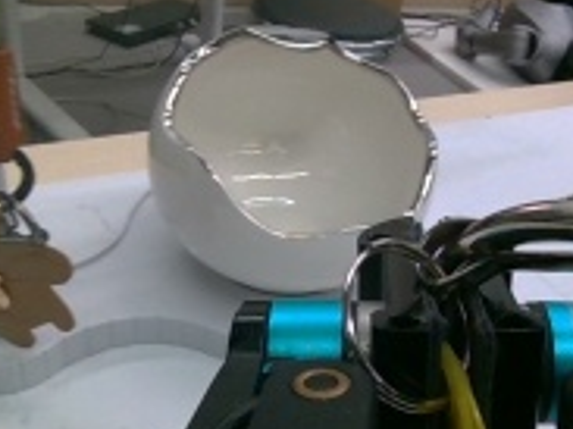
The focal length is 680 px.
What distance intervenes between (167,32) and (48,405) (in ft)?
7.145

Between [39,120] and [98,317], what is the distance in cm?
154.2

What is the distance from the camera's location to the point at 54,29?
230.9 cm

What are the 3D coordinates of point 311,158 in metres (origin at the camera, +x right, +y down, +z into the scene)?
(0.015, -0.031, 0.380)

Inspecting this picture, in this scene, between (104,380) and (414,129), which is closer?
(104,380)

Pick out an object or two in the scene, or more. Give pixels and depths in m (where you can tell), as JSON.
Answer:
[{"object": "white stand", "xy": [10, 352], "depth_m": 0.287}, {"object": "metal key ring", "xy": [355, 314]}]

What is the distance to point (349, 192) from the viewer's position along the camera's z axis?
1.217ft

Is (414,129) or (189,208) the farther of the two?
(414,129)

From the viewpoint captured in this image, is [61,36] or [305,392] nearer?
[305,392]

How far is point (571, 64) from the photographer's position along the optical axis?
92.95 inches

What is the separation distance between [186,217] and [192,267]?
2.03 inches

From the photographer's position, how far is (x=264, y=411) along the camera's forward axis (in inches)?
2.66

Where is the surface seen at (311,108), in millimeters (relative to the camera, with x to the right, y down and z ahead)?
(15, -57, 367)

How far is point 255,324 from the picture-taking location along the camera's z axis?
3.59 inches

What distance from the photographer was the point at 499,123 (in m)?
0.572

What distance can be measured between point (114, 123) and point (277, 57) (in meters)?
1.578

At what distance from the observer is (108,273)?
33.3 centimetres

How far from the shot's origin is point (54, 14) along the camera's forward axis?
2422 millimetres
